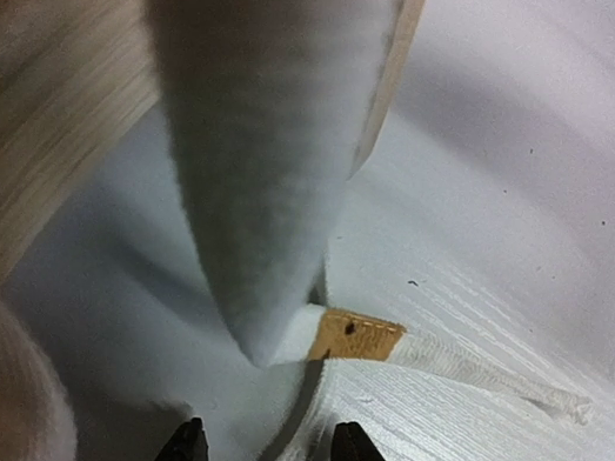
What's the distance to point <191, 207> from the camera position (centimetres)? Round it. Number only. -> 12
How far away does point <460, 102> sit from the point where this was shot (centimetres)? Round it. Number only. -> 15
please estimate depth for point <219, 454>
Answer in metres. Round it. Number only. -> 0.09
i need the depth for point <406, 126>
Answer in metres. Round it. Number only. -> 0.14
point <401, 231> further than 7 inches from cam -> No
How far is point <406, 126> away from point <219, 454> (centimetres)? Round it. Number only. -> 12
